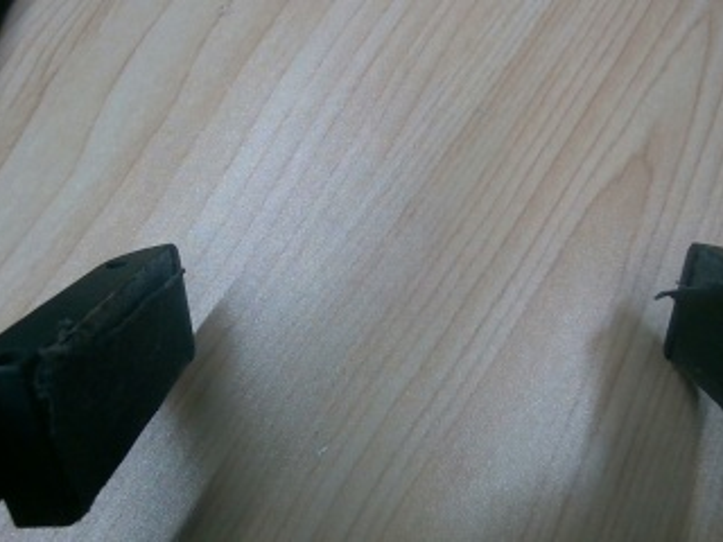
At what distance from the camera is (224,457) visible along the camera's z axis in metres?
0.09

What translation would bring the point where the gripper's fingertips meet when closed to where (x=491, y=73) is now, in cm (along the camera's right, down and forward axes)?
(1.6, -5.2, 1.0)

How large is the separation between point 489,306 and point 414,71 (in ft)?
0.21

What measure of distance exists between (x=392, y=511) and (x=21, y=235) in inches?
3.80

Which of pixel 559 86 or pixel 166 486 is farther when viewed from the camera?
pixel 559 86

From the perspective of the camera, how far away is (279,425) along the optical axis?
0.302ft

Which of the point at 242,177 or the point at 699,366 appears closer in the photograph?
the point at 699,366

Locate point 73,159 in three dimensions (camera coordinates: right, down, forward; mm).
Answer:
(-67, -26, 118)

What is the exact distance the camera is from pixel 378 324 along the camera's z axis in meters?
0.10

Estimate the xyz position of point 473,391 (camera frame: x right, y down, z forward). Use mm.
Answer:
(21, 23, 92)

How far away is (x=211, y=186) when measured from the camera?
0.11 m

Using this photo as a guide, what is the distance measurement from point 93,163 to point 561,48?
4.65 inches

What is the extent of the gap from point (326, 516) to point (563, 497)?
0.04 m

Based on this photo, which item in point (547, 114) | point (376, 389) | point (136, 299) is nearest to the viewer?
point (136, 299)

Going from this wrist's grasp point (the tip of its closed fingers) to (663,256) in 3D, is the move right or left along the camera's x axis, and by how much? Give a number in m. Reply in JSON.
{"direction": "right", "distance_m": 0.047}

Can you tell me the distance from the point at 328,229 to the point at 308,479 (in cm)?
5.0

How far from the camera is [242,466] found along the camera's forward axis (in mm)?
90

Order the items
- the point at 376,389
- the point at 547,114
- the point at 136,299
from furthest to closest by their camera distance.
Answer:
the point at 547,114 > the point at 376,389 > the point at 136,299

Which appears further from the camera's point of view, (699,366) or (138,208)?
(138,208)

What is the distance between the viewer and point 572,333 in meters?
0.10

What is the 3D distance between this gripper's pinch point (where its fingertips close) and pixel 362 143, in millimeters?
36

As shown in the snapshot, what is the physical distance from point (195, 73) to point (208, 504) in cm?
10.0

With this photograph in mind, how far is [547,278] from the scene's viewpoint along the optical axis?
3.93 inches

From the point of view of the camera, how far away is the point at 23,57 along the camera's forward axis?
0.430 feet

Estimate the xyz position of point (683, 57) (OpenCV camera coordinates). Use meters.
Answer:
(0.083, -0.055, 0.120)

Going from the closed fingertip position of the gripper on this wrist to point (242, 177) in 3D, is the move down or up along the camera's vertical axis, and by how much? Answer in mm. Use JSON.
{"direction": "up", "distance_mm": 23}

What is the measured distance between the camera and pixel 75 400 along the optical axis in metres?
0.06
